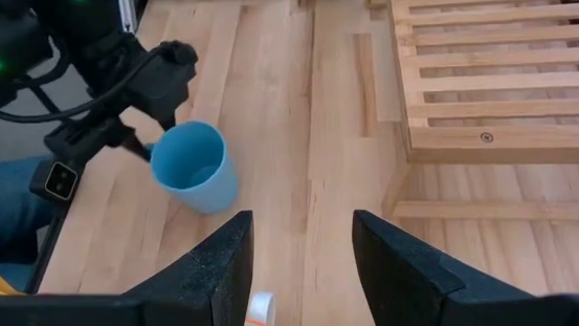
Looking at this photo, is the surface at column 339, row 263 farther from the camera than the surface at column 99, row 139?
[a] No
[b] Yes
b
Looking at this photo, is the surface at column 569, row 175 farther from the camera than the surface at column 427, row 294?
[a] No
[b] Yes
b
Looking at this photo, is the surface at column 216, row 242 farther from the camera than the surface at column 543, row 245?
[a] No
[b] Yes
a
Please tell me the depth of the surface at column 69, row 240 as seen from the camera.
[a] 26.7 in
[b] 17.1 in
b
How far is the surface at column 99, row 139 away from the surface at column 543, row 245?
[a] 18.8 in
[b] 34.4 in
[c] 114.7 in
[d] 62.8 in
a
